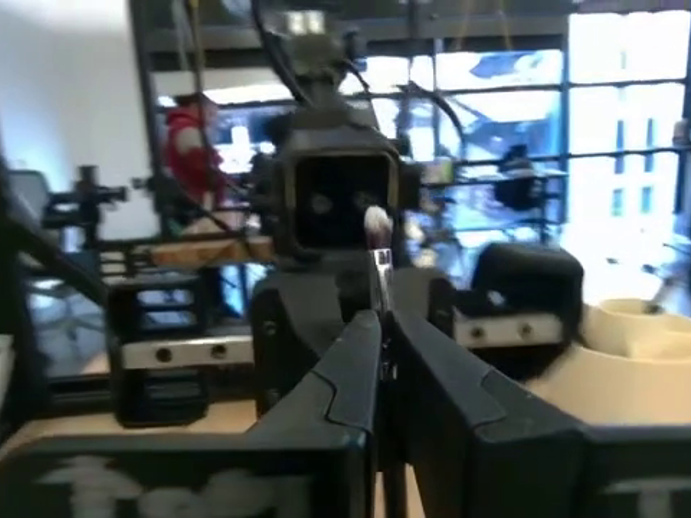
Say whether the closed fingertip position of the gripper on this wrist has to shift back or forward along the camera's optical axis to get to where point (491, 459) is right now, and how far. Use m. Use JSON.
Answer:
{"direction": "back", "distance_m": 0.054}

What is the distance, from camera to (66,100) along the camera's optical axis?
3298 millimetres

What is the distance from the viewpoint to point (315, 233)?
20.2 centimetres

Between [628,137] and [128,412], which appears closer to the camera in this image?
[128,412]

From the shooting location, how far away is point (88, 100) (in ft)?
10.88

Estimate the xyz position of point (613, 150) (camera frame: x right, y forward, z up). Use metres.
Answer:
(2.594, 4.453, 1.051)

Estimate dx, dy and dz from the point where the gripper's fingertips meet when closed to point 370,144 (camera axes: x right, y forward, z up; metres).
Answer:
(-0.001, 0.080, 0.064)

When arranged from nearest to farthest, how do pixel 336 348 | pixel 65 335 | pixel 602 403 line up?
pixel 336 348 → pixel 602 403 → pixel 65 335

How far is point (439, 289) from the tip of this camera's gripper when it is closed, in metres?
0.06

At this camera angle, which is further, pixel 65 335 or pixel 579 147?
pixel 579 147

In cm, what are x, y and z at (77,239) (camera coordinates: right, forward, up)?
(-90.4, 157.5, 6.6)

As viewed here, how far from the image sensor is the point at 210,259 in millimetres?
1563

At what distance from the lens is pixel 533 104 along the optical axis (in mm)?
4372

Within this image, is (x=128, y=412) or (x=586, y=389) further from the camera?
(x=586, y=389)

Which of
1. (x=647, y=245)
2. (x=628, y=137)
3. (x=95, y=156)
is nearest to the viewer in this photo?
(x=95, y=156)

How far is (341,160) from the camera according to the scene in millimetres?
189

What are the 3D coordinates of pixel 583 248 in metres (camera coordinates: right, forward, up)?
(2.041, 3.971, 0.094)

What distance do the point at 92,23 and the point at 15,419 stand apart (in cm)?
352.3

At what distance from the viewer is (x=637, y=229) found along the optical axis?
4.23 meters

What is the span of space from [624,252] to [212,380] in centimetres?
426.7

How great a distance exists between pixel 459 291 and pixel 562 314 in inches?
1.61

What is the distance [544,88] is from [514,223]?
129.4cm

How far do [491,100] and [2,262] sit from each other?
448.0 centimetres

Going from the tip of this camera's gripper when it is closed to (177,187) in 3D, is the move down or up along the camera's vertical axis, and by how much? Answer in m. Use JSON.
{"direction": "up", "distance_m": 0.314}

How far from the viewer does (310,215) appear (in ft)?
0.65

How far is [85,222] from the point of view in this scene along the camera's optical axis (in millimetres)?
1566
